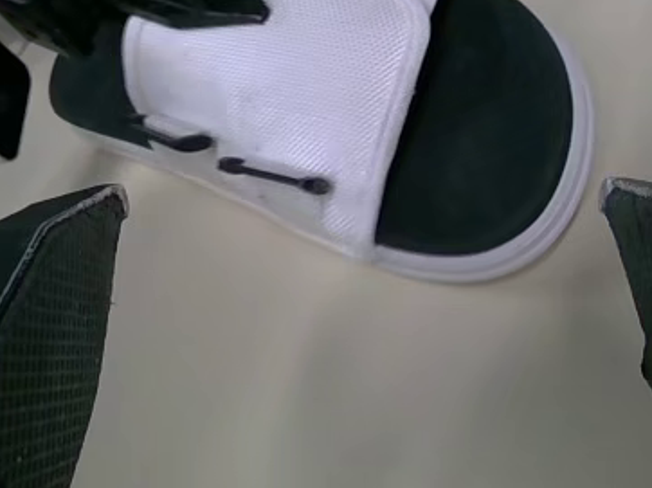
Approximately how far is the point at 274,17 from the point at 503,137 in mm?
80

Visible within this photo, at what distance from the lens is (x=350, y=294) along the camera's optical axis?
0.220 metres

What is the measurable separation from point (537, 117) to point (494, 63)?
0.87 inches

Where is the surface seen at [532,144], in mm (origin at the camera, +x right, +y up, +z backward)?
(57, 28, -195)

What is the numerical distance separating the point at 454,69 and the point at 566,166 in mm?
44

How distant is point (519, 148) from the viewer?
0.196m

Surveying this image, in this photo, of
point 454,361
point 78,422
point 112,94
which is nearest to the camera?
point 78,422

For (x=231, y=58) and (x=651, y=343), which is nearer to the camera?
(x=651, y=343)

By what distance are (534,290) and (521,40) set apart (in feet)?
0.240

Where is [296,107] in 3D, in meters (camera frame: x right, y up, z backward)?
(-0.009, 0.042, -0.211)

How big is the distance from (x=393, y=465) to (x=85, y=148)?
217mm

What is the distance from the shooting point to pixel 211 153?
0.771ft

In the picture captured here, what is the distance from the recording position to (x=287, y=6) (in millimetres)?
214

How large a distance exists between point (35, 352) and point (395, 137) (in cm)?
14.4

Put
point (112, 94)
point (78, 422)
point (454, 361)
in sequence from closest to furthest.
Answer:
point (78, 422)
point (454, 361)
point (112, 94)

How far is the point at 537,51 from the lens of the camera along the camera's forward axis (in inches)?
7.92

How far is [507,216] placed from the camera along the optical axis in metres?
0.194

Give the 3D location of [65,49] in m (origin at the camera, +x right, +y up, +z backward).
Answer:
(-0.093, 0.069, -0.242)

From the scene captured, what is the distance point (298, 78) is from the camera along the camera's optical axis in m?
0.211

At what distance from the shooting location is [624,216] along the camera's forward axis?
0.316ft

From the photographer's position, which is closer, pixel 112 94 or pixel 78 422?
pixel 78 422

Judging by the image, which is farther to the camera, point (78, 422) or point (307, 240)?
point (307, 240)

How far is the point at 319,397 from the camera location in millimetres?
204
